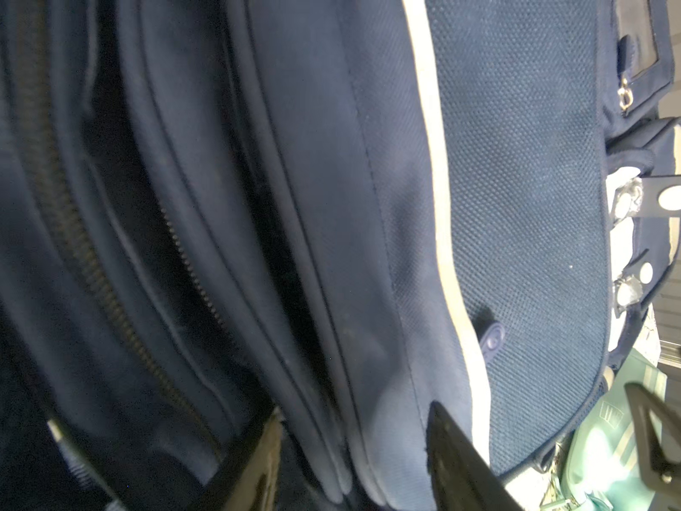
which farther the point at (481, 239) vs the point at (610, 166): point at (610, 166)
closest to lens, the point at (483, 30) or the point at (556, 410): point at (483, 30)
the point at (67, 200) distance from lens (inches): 2.5
